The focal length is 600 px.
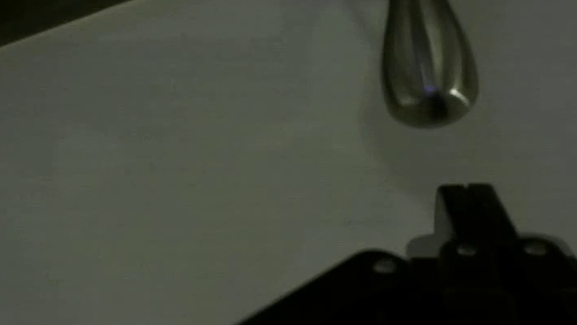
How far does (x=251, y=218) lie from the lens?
0.34m

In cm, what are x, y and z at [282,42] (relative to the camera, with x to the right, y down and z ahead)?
(-0.3, -6.7, 33.7)

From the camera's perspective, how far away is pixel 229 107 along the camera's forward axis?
0.35 m

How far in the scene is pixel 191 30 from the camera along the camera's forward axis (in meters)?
0.36

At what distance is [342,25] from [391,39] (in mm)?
159

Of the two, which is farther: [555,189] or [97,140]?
[97,140]

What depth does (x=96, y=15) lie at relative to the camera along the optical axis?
38.4 centimetres

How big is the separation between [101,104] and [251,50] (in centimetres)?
10.2

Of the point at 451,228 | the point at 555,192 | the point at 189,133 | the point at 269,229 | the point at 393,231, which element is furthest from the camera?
the point at 189,133

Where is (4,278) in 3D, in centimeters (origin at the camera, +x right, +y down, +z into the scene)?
(-17.4, 7.2, 39.2)

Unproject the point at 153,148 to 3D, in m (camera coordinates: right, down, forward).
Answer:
(-0.078, -0.008, 0.361)

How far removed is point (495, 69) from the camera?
0.29 m

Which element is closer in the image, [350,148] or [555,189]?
[555,189]

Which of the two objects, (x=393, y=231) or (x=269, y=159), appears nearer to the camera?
(x=393, y=231)

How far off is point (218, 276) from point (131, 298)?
0.06 m

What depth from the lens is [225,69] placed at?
1.144ft

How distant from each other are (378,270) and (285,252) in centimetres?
21.3

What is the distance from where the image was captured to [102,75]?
37.9 centimetres

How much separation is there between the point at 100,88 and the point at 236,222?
12.2 centimetres

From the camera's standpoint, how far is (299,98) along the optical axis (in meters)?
0.33

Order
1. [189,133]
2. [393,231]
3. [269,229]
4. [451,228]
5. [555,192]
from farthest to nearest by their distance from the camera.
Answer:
[189,133], [269,229], [393,231], [555,192], [451,228]

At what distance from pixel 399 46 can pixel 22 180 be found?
0.30m

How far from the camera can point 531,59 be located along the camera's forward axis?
0.29 metres
